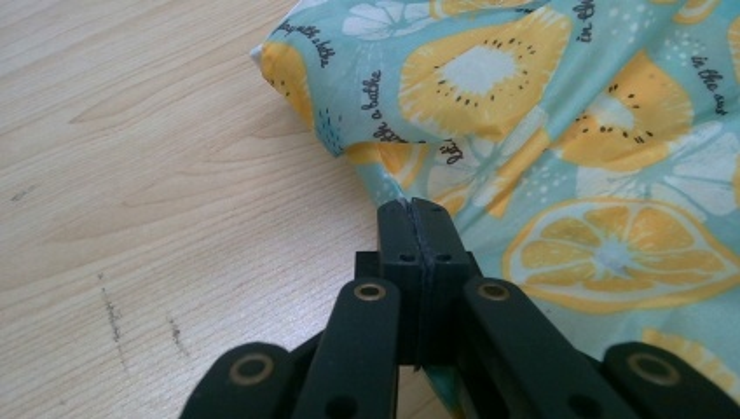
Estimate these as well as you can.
Input: Tell me the distance from the camera to point (126, 330). (Unit: mm) A rough figure will do.
Output: 147
Input: Find the real distance, not the image one, between point (98, 30) and point (367, 301). (Unit: mm) A rough figure will do.
Output: 228
Input: Give me the range from the camera to point (287, 212). (Unit: mm) A rough figure will do.
Output: 163
Input: I'm wondering how far point (199, 86) is from point (250, 362). (Unit: mm) A rough figure will do.
Output: 168
Input: If I'm looking through this camera, how far away is point (367, 301) in mm? A rough figure will do.
Output: 71
Input: Give me the depth of point (199, 86). (Unit: mm) A rough figure will do.
Output: 188
Input: what's the gap in depth from point (250, 362) to point (98, 30)
(Unit: mm) A rough figure will do.
Output: 144
Input: How far back from the lens is point (341, 325) in mm? A rough figure will do.
Output: 64
